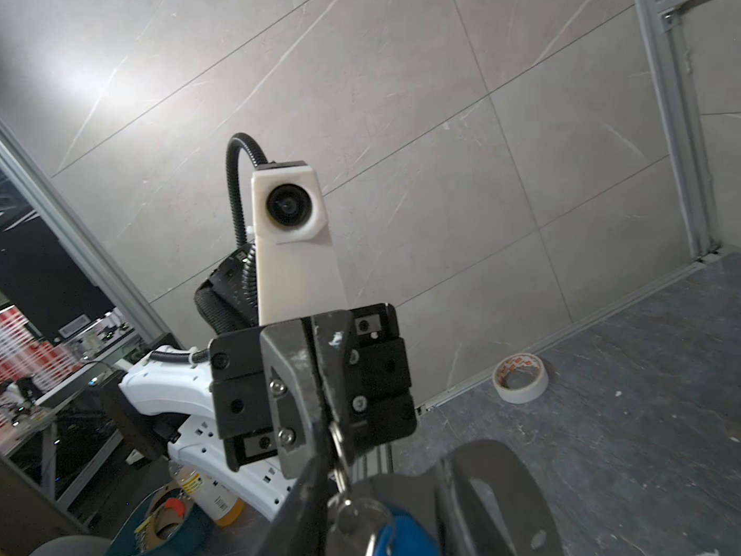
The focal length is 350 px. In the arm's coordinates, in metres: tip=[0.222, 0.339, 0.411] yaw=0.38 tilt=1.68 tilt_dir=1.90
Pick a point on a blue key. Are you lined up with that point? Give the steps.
Blue key: at (402, 549)
Spot straight below the gripper: (412, 530)
Gap right in the picture ≈ -0.003 m
Gap up in the picture ≈ -0.004 m
Picture right, in the arm's axes = (cos(yaw), sin(yaw)) = (cos(0.38), sin(0.38)) = (0.929, 0.371)
Picture up, in the arm's axes = (-sin(yaw), cos(yaw)) = (-0.371, 0.929)
Move = gap right * picture right + gap up * picture up = -0.003 * (0.929, 0.371) + (-0.004) * (-0.371, 0.929) = (-0.001, -0.005) m
Target = tip + move = (0.222, 0.339) + (-0.001, -0.005) = (0.221, 0.334) m
Length of the move = sqrt((-0.001)^2 + (-0.005)^2) = 0.005 m
Lined up (within 0.02 m)? 0.005 < 0.02, so yes
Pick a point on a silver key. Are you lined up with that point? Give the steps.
Silver key: at (357, 518)
Spot straight below the gripper: (412, 530)
Gap right in the picture ≈ -0.013 m
Gap up in the picture ≈ 0.001 m
Picture right, in the arm's axes = (cos(yaw), sin(yaw)) = (cos(0.38), sin(0.38)) = (0.929, 0.371)
Picture up, in the arm's axes = (-sin(yaw), cos(yaw)) = (-0.371, 0.929)
Move = gap right * picture right + gap up * picture up = -0.013 * (0.929, 0.371) + 0.001 * (-0.371, 0.929) = (-0.012, -0.004) m
Target = tip + move = (0.222, 0.339) + (-0.012, -0.004) = (0.210, 0.335) m
Length of the move = sqrt((-0.012)^2 + (-0.004)^2) = 0.013 m
Lined up (within 0.02 m)? 0.013 < 0.02, so yes
